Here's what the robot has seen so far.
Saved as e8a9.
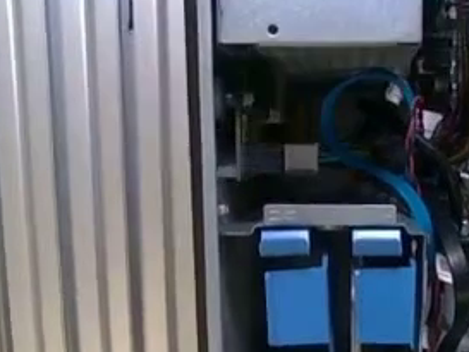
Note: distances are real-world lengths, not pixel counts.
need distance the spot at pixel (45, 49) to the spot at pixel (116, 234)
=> Around 10.7 cm, point to point.
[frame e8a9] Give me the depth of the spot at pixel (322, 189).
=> Maybe 27.9 cm.
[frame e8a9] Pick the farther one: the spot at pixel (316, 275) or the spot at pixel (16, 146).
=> My answer is the spot at pixel (16, 146).
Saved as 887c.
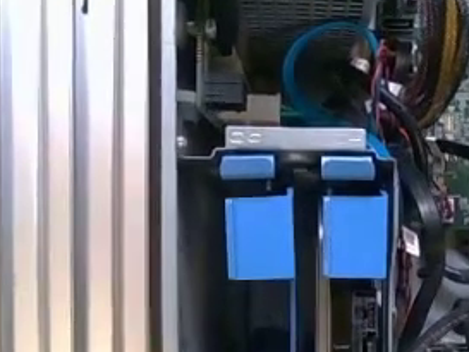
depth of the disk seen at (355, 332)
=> Looks like 21.5 cm.
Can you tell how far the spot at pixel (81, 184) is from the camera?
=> Close to 38.1 cm.
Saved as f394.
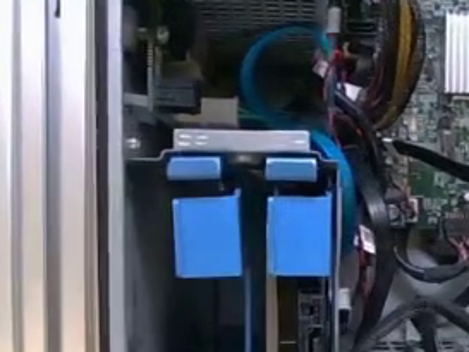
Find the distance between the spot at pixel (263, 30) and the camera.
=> The depth is 29.0 cm.
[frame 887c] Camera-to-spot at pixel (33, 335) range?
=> Close to 37.7 cm.
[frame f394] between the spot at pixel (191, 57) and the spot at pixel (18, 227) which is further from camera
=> The spot at pixel (18, 227), it's more distant.
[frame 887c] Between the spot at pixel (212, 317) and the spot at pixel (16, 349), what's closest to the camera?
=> The spot at pixel (212, 317) is nearer.
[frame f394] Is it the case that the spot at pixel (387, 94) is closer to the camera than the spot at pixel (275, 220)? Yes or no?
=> No
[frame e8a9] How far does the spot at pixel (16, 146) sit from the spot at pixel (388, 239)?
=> They're about 25.5 cm apart.
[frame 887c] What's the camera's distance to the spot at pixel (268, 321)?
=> It's about 36.0 cm away.
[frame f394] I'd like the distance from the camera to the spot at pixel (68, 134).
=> Its depth is about 39.3 cm.
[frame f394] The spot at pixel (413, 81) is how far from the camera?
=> The camera is 29.2 cm from the spot at pixel (413, 81).
